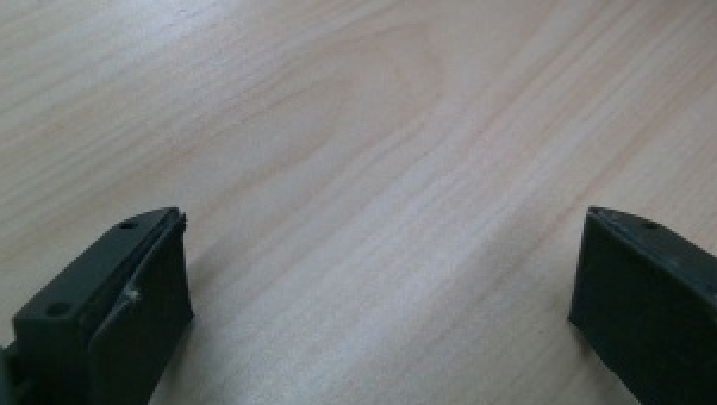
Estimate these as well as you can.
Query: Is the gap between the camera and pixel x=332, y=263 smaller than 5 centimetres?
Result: No
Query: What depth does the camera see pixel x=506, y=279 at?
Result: 11.0 centimetres
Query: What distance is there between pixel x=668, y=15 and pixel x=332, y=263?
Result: 12.4 centimetres
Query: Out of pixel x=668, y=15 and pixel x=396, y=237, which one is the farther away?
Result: Pixel x=668, y=15
